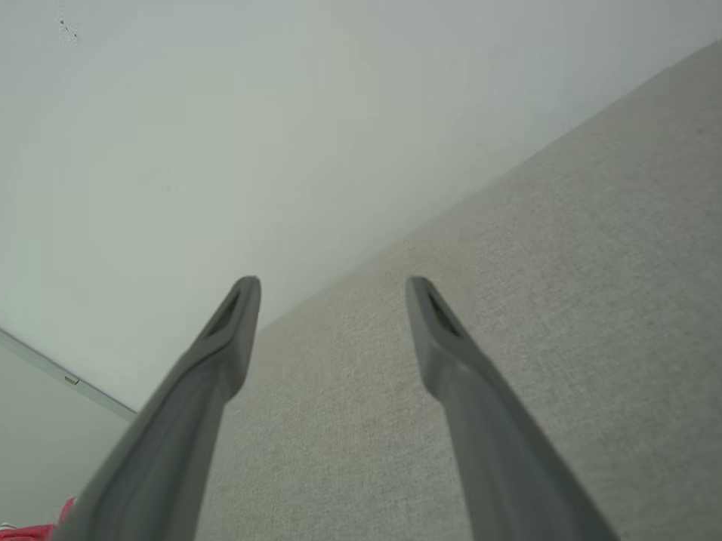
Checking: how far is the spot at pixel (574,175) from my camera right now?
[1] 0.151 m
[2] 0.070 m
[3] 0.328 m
[3] 0.328 m
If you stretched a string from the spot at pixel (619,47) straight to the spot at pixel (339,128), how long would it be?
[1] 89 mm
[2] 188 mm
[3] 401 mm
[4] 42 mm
[3] 401 mm
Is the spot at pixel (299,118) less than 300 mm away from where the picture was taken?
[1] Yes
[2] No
[2] No
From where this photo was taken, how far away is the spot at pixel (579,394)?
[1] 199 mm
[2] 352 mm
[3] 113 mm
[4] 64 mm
[1] 199 mm
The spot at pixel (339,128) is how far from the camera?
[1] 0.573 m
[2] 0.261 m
[1] 0.573 m
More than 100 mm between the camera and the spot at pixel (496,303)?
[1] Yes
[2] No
[1] Yes
